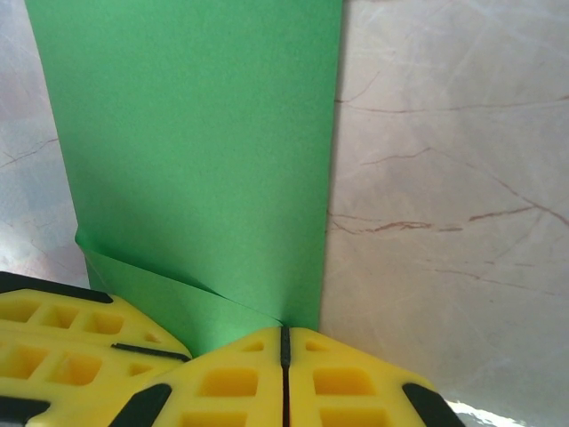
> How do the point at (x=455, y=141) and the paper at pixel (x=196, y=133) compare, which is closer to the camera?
The point at (x=455, y=141).
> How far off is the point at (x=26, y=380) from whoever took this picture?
8.1 centimeters.
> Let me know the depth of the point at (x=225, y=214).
9.1 centimeters.
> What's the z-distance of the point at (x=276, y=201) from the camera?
8.2 centimeters.
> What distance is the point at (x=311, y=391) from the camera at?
6.1 centimeters.
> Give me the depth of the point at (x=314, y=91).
6.9 centimeters.
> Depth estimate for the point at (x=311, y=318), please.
8.9 centimeters.
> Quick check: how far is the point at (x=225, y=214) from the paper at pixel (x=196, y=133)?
2.2 centimeters.
